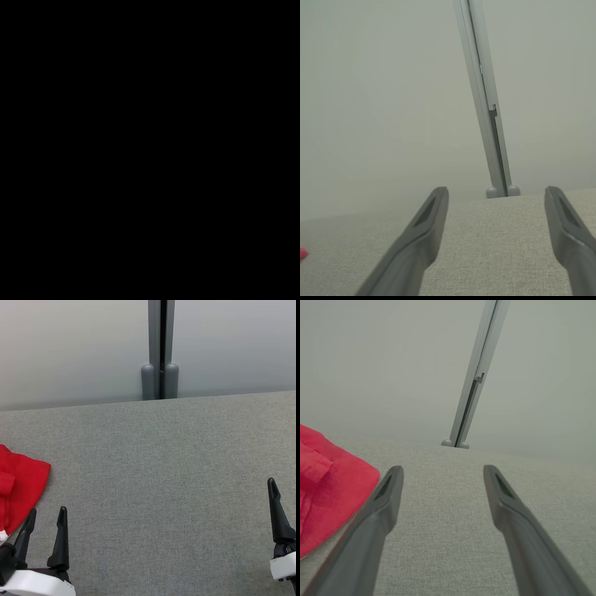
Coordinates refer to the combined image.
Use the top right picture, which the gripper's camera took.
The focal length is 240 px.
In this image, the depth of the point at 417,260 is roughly 7.3 centimetres.
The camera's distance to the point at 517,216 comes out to 35.1 centimetres.
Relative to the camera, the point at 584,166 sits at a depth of 64.8 centimetres.
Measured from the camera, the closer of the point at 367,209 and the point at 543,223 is the point at 543,223.
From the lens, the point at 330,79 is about 81.1 centimetres away.
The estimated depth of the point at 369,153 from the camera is 85.6 centimetres.
